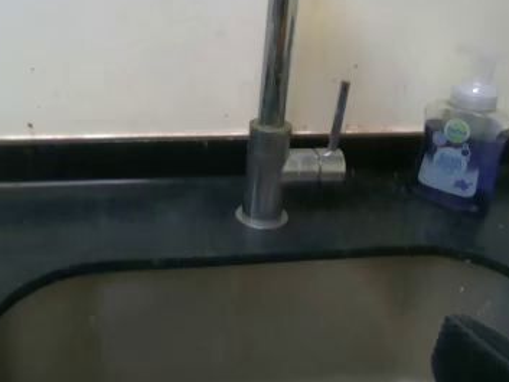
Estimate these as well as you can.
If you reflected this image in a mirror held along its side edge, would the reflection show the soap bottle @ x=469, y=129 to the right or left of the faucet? left
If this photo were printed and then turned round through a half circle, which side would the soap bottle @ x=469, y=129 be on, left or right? left
